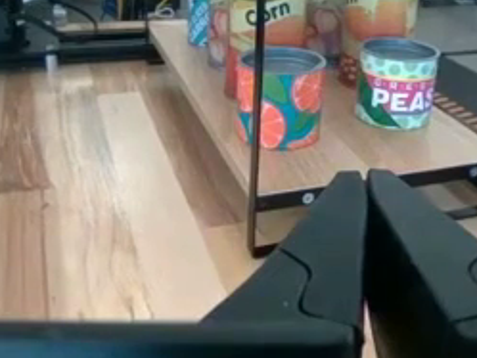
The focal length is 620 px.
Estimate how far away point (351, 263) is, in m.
0.07
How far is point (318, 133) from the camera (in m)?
0.50
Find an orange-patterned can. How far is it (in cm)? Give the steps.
Location: (382, 0)
Edges: (345, 29), (408, 35)
Span in pixels = sqrt((408 - 345)^2 + (35 - 29)^2) = 63 px
True span ≈ 5.9 cm
Distance from the camera = focal length * true span / span in pixels = 620 * 5.9 / 63 = 58.1 cm
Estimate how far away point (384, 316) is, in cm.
8.9
